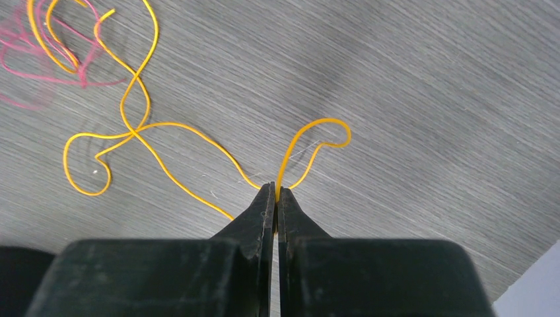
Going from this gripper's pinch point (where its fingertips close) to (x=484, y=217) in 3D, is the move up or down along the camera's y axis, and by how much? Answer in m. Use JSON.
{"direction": "down", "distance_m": 0.033}

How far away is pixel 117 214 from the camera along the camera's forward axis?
0.788ft

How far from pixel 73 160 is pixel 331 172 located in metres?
0.205

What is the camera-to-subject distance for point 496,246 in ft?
0.823

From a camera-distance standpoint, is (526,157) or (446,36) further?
(526,157)

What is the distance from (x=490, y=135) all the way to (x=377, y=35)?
0.390 ft

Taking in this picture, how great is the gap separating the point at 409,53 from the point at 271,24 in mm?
98

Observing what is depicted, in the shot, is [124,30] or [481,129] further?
[481,129]

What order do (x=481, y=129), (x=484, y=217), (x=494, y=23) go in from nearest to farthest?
(x=494, y=23), (x=481, y=129), (x=484, y=217)

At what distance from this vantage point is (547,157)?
0.225m

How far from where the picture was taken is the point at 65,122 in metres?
0.215

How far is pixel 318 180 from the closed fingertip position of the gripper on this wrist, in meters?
0.088

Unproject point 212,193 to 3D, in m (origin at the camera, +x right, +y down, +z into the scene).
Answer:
(-0.057, 0.028, 0.234)

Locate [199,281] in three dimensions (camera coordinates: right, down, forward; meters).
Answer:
(-0.009, 0.014, 0.032)

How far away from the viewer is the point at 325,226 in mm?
244

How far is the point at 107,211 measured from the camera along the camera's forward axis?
0.239 meters

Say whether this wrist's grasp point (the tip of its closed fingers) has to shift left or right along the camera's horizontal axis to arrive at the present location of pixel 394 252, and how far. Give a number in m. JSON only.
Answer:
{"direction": "right", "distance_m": 0.016}

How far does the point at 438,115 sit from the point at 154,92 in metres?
0.212

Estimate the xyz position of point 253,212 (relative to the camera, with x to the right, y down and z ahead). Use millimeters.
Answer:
(-10, 19, 103)

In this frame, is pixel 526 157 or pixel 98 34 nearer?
pixel 98 34

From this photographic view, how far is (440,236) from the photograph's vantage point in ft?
0.813

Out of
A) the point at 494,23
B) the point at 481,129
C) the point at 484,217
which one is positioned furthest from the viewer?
the point at 484,217

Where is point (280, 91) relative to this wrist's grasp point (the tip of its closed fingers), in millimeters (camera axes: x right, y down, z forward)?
(2, -66, 59)

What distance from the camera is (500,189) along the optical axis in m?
0.233

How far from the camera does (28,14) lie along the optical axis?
0.628 feet

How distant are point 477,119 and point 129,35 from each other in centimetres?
26.0
